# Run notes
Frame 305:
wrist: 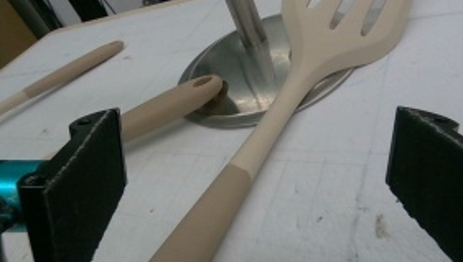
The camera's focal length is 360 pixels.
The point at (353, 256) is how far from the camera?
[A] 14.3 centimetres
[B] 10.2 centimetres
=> A
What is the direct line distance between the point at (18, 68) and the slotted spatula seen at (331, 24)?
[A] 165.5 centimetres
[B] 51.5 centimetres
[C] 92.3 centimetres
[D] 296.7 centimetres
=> B
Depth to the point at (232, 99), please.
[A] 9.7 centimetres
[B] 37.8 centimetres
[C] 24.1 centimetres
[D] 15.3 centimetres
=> C
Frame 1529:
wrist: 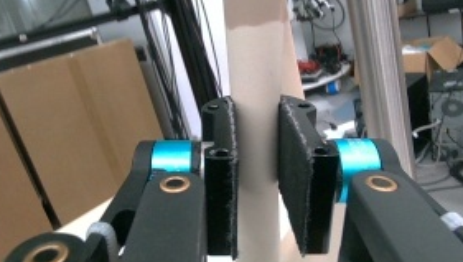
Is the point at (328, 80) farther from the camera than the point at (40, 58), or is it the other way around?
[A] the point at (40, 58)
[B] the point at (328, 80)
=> B
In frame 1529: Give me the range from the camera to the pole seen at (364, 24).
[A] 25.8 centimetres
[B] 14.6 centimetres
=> B
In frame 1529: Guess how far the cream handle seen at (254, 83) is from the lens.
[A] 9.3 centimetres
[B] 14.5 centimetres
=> A
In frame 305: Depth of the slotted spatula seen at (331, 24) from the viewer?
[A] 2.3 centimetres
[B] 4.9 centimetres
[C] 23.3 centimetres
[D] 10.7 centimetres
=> C
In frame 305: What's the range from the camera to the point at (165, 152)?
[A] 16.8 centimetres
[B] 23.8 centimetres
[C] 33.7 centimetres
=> B
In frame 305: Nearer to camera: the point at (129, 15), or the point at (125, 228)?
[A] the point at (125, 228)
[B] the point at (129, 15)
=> A
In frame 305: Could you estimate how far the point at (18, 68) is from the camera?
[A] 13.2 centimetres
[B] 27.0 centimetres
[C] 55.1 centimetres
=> C
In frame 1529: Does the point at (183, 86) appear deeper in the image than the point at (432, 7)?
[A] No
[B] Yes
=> A
